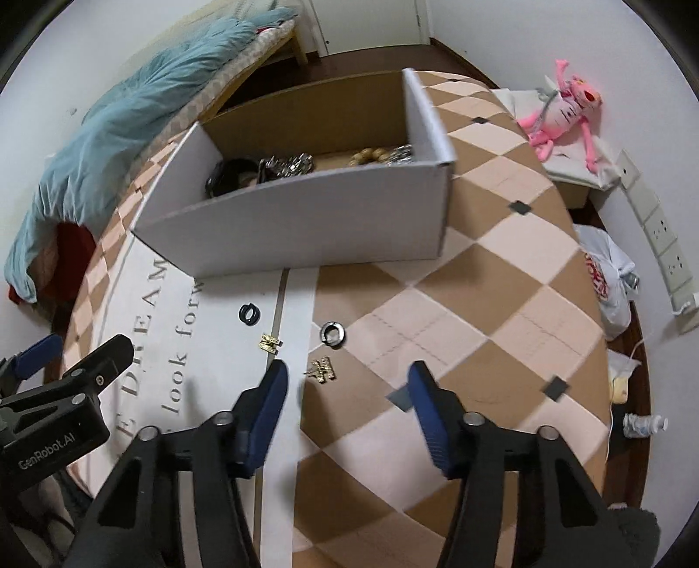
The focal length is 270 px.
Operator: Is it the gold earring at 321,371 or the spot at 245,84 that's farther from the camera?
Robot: the spot at 245,84
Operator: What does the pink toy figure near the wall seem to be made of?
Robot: It seems to be made of soft plush fabric.
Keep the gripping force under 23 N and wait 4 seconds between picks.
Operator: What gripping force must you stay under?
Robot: 23 N
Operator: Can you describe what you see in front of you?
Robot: An open box and a few small metallic and black pieces sit on a diamond-patterned surface in a room, with black gripper fingers in the foreground.
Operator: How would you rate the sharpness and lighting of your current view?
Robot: Fairly well lit, slightly soft and grainy
